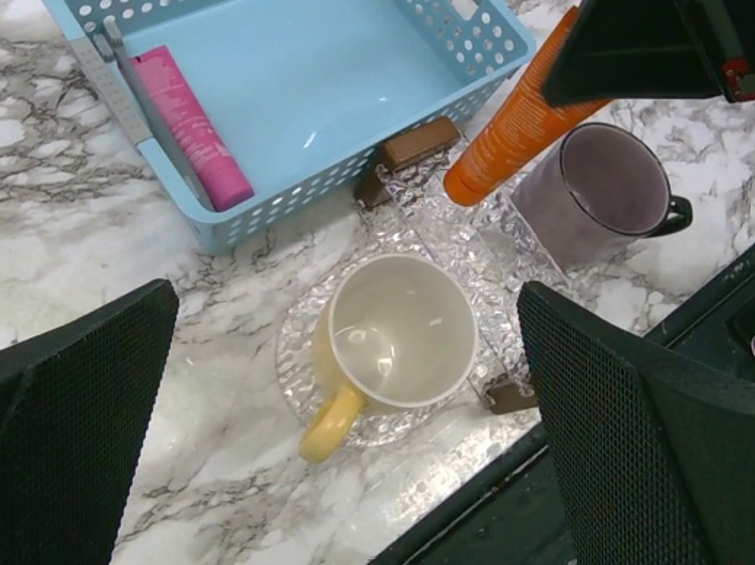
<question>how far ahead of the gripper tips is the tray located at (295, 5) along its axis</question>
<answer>Approx. 38.3 cm.</answer>
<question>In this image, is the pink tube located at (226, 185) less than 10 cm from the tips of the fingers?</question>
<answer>No.</answer>
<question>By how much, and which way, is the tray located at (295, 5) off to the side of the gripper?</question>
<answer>Left 6.0 cm.</answer>
